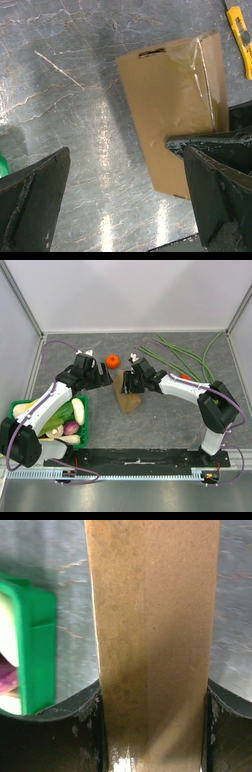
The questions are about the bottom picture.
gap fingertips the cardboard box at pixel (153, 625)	7.2 centimetres
